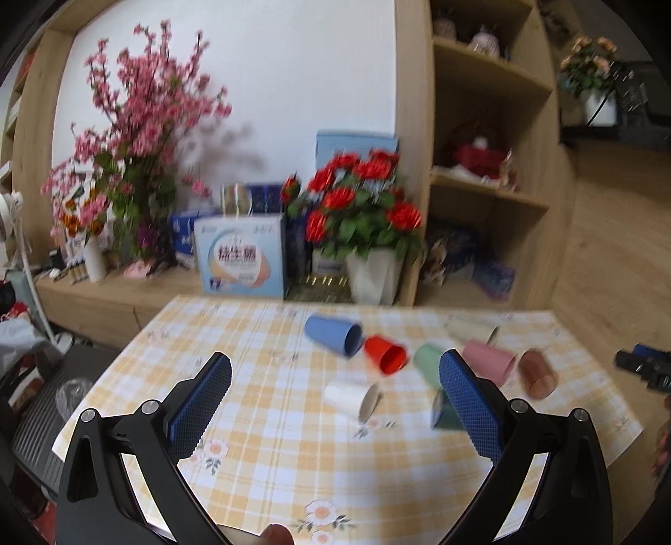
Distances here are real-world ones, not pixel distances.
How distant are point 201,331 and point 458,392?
0.581m

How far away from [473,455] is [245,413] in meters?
0.359

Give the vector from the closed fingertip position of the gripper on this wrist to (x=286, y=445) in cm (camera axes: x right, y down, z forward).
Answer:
(-6.7, 20.3, 17.7)

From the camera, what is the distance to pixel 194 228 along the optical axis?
27.19 inches

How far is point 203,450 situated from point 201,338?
288 mm

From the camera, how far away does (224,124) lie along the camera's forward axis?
822 mm

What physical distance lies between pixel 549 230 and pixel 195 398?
2.858ft

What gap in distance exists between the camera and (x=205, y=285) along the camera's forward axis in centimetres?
76.6

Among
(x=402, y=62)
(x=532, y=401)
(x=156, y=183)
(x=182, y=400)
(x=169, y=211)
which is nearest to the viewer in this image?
(x=182, y=400)

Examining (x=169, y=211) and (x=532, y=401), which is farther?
(x=169, y=211)

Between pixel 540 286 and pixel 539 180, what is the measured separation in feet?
1.114

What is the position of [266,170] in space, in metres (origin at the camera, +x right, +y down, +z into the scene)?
(-0.256, -0.410, 0.899)

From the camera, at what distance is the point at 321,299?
0.772 metres

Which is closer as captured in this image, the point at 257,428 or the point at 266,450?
the point at 266,450

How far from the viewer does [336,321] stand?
496 millimetres

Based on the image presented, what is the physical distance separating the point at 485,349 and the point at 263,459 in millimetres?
430

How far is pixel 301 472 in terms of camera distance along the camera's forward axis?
0.268 metres

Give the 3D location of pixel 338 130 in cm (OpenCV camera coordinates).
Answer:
(1.7, -53.9, 83.1)

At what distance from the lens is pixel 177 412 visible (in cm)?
6.5

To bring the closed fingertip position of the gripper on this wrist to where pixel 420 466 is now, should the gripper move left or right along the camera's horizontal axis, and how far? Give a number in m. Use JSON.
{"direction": "right", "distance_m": 0.121}

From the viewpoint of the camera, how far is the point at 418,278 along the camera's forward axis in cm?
87.1

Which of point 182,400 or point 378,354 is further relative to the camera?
point 378,354

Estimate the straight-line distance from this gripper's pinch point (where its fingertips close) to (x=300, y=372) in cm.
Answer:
35.7

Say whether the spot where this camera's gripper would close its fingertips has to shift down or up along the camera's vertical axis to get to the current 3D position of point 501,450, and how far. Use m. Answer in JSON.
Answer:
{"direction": "down", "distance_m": 0.018}

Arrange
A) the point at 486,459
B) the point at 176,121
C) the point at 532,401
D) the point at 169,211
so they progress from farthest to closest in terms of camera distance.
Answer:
the point at 169,211, the point at 176,121, the point at 532,401, the point at 486,459

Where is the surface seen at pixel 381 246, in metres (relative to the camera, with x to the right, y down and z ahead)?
(0.112, -0.074, 0.591)

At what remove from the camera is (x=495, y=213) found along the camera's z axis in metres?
0.850
